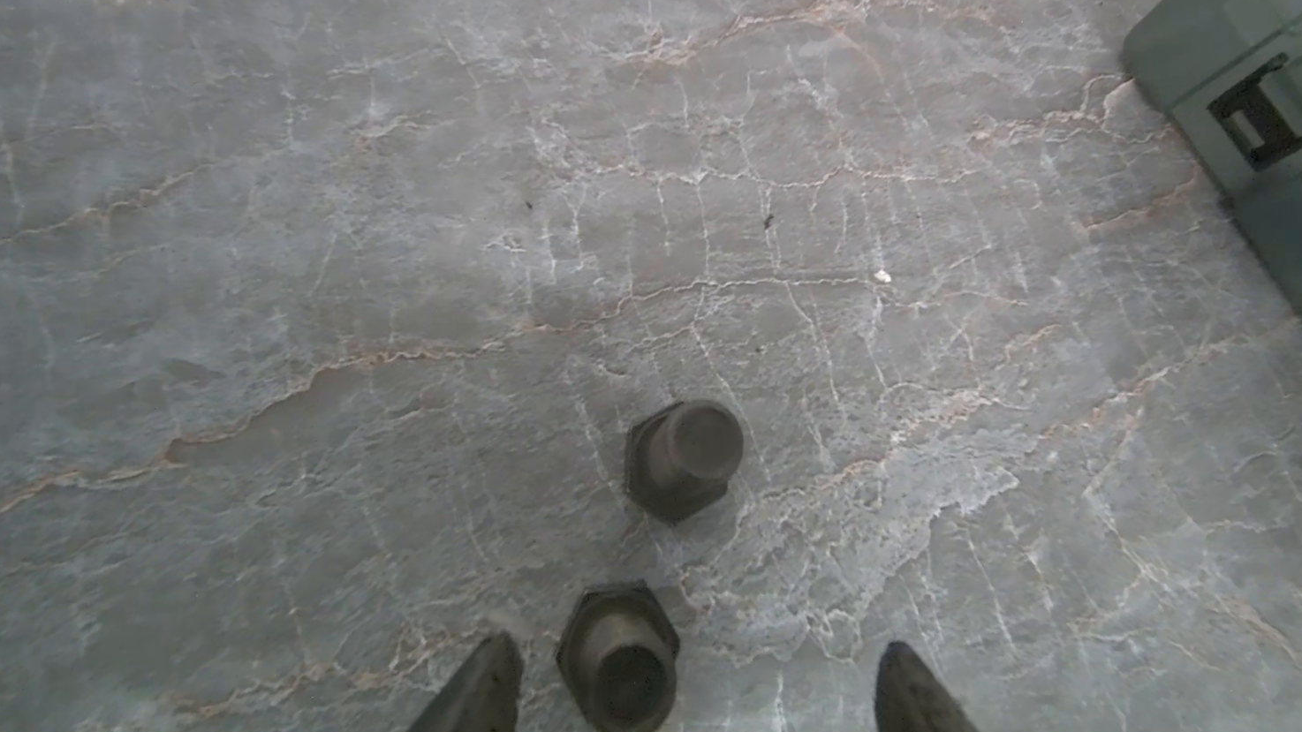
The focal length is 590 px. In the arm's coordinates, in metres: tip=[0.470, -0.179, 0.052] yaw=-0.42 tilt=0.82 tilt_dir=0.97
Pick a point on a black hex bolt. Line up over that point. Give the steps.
Black hex bolt: pixel (621, 663)
Where the gripper would land: (687, 665)
Error right in the picture ≈ -0.010 m
Error up in the picture ≈ 0.001 m
Picture right, in the arm's axes = (cos(yaw), sin(yaw)) = (cos(-0.42), sin(-0.42)) = (0.913, -0.408)
Picture up, in the arm's axes = (-sin(yaw), cos(yaw)) = (0.408, 0.913)
Move = error right * picture right + error up * picture up = -0.010 * (0.913, -0.408) + 0.001 * (0.408, 0.913) = (-0.009, 0.005) m
Goal = tip + move = (0.470, -0.179) + (-0.009, 0.005) = (0.461, -0.174) m
Length of the move = sqrt((-0.009)^2 + 0.005^2) = 0.010 m
Lined up before the move (within 0.02 m)? 0.010 < 0.02, so yes
